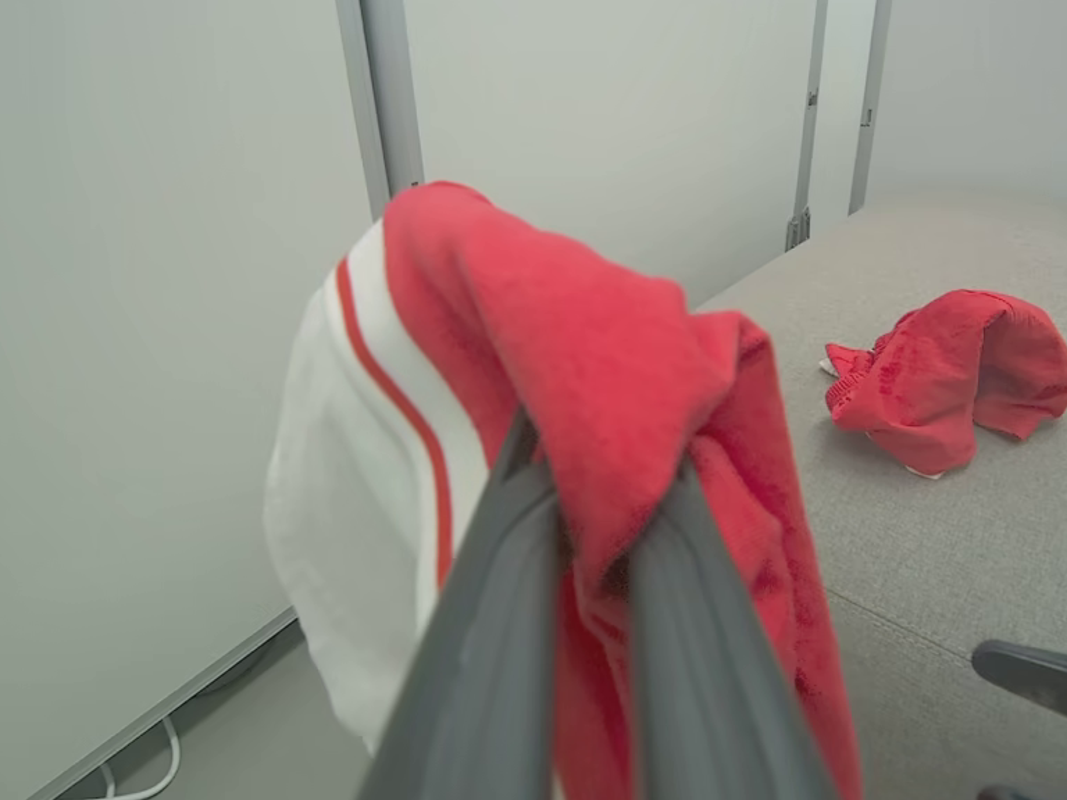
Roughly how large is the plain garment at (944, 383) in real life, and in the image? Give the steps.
Actual span ~ 17.1 cm
Edge pixels: (842, 428), (1060, 334)
Span in the image = sqrt((1060 - 842)**2 + (428 - 334)**2) = 237 px
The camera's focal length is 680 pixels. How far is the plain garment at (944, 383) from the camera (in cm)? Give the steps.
Distance = focal length * actual span / span in the image = 680 * 17.1 / 237 = 49.1 cm
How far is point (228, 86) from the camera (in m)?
0.58
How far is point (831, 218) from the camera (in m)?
1.67
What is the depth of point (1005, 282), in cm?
78.7
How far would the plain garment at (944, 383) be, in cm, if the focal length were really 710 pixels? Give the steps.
Distance = focal length * actual span / span in the image = 710 * 17.1 / 237 = 51.2 cm
